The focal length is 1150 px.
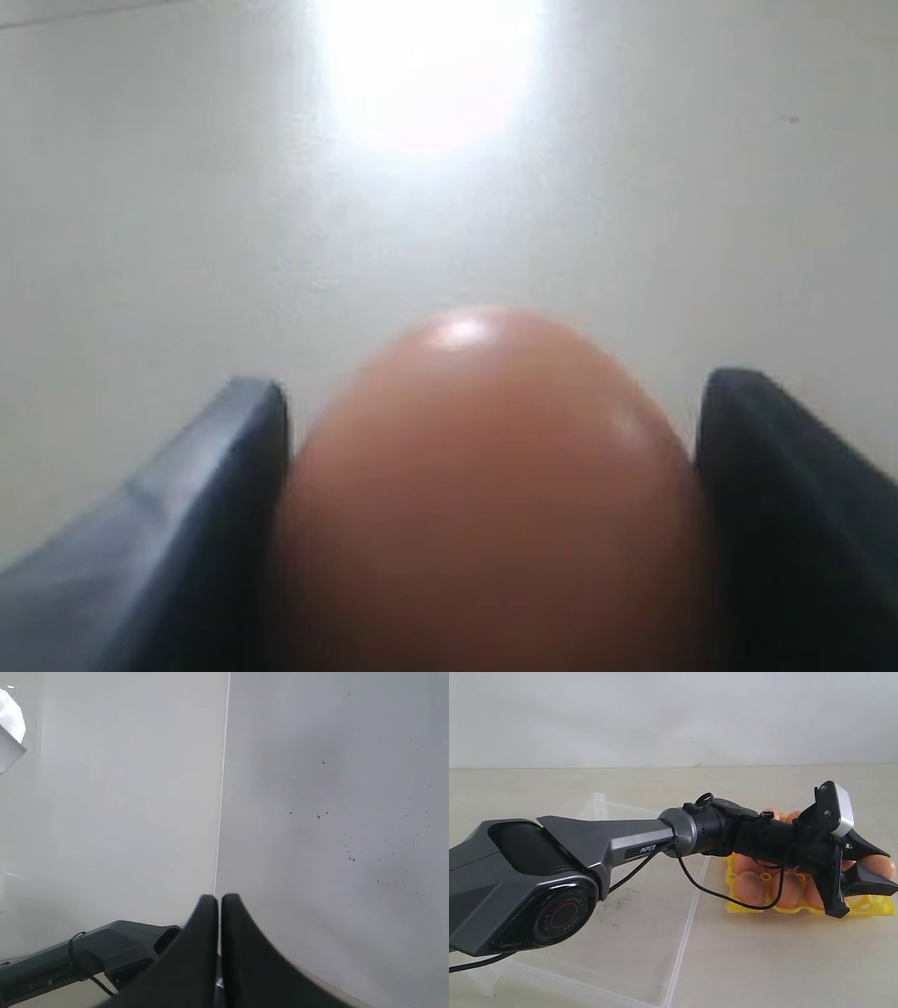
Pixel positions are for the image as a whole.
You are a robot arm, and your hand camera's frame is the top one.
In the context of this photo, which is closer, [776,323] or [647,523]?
[647,523]

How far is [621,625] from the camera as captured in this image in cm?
9.3

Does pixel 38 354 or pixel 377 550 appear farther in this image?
pixel 38 354

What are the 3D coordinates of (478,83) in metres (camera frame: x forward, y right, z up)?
(0.380, 0.010, 0.084)

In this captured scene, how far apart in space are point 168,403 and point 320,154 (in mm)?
110

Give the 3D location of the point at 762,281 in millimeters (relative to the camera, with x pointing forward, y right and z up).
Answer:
(288, 79, 14)

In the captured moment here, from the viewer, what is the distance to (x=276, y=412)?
0.370ft

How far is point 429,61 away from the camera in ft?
1.297

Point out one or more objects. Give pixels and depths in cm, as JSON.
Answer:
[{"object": "brown egg", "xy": [487, 555], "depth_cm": 9.4}]

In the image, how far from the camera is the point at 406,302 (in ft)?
0.973

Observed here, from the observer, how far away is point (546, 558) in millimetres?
94

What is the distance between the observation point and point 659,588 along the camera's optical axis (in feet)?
0.315

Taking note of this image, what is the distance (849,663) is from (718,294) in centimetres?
22.4

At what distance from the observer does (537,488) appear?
0.096 metres

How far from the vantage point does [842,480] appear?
0.310 ft

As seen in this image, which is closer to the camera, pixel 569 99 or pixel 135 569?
pixel 135 569

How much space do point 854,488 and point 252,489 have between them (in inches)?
1.93

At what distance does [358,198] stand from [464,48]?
0.311 feet
